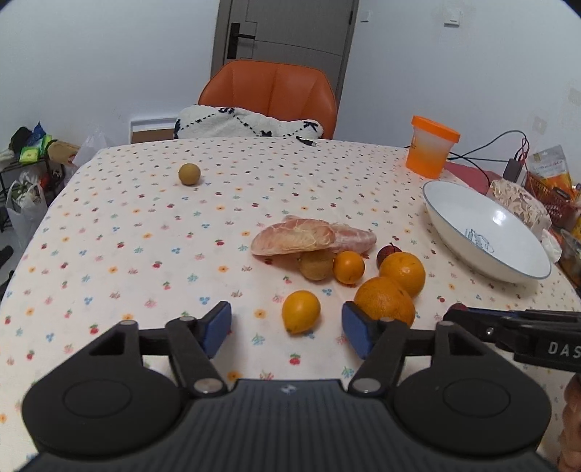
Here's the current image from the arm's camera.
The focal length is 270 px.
Which one is deeper in the image, point (476, 143) or point (139, 263)?
A. point (476, 143)
B. point (139, 263)
Answer: A. point (476, 143)
Looking at this photo, what's the depth of point (338, 106)?
A. 80.6 cm
B. 170.2 cm
C. 55.5 cm
D. 117.1 cm
Answer: B. 170.2 cm
Can you tell how far point (327, 113) is from the camera?
A. 137.4 cm
B. 81.5 cm
Answer: B. 81.5 cm
